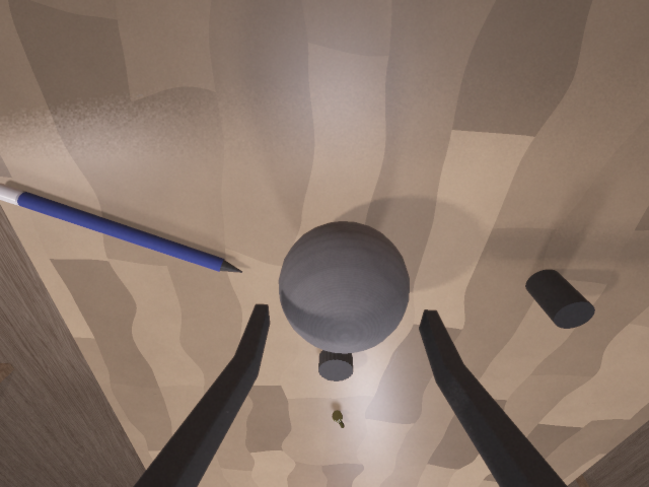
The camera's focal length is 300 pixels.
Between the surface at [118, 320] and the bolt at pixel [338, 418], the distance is 20.2 cm.
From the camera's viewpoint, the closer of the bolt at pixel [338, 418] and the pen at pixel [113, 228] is the pen.
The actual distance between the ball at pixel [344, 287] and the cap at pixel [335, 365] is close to 12.6 cm.
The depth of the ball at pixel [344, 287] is 12.1 cm.
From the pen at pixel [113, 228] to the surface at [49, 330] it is 197.2 cm.
